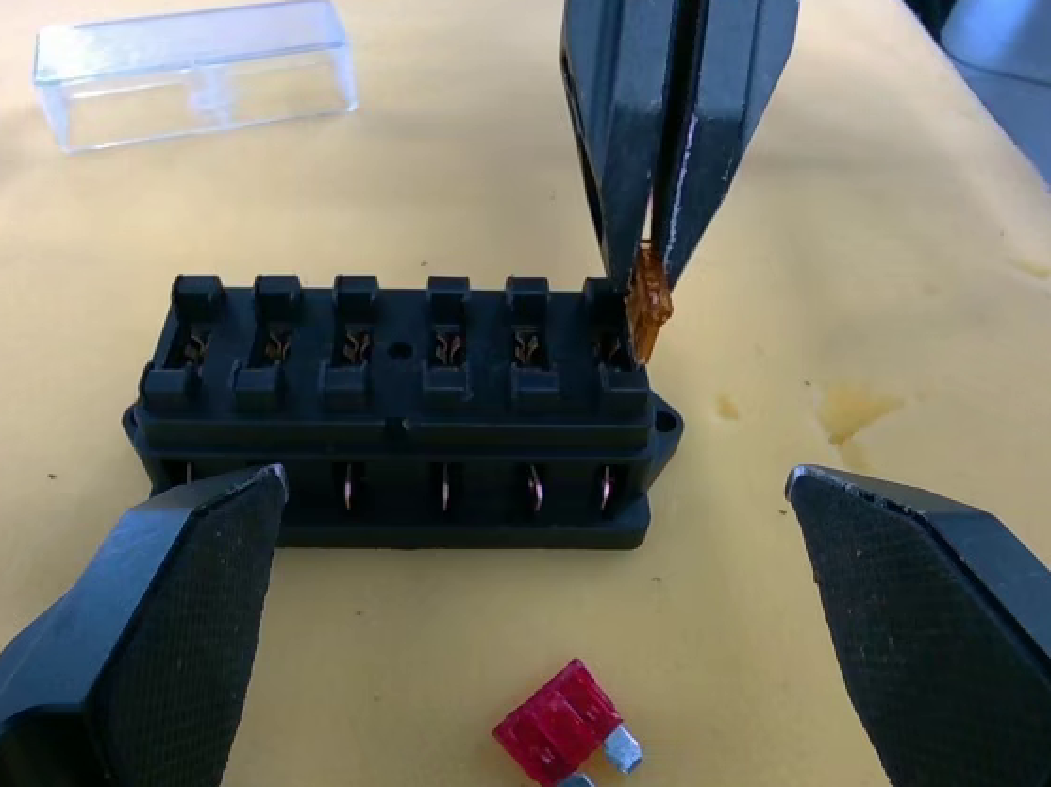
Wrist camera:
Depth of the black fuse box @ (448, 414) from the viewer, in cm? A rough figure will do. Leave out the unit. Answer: 13
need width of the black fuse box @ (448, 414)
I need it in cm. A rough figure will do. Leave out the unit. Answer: 5
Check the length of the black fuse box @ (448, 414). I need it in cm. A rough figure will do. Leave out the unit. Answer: 11
